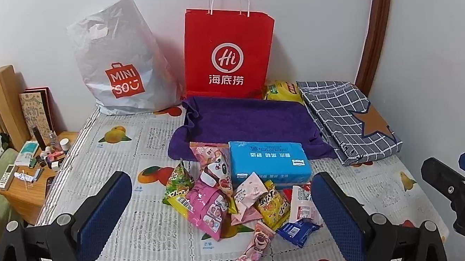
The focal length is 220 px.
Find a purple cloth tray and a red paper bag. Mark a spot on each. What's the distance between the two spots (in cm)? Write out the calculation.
Purple cloth tray: at (247, 121), depth ≈ 58.3 cm
Red paper bag: at (227, 55), depth ≈ 55.6 cm
Gap across the image ≈ 18.4 cm
Depth gap = 58.3 - 55.6 = 2.7 cm
Distance = sqrt(gap across the image^2 + depth gap^2) = sqrt(18.4^2 + 2.7^2) = 18.6 cm
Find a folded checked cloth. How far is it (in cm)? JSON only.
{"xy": [348, 117], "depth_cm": 59.2}
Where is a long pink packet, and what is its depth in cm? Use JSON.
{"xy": [247, 257], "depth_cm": 25.6}
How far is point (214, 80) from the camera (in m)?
0.595
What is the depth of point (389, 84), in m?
0.620
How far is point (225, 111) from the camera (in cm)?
61.0
